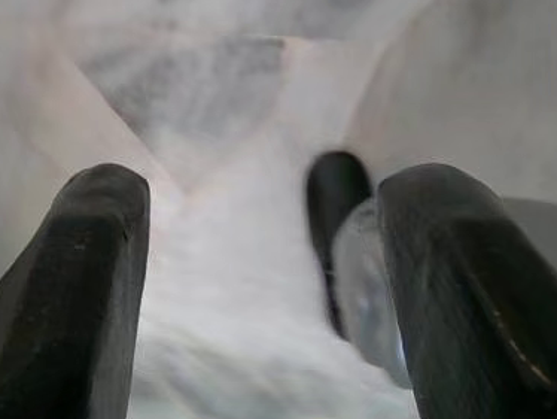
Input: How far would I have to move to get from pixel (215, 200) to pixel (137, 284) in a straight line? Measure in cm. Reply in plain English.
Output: They're about 55.7 cm apart.
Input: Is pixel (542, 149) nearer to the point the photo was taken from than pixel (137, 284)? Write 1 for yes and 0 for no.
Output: 0
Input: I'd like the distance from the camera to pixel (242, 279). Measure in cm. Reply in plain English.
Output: Pixel (242, 279) sits about 65.6 cm away.
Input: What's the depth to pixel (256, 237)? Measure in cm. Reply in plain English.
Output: 64.9 cm.
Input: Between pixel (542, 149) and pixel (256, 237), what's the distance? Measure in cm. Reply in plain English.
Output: About 30.0 cm, straight-line.
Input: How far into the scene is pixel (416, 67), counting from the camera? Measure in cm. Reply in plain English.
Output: Roughly 61.7 cm.
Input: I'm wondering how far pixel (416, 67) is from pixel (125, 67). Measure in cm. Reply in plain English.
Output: Around 30.4 cm.
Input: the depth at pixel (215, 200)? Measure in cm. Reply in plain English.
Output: Roughly 64.6 cm.
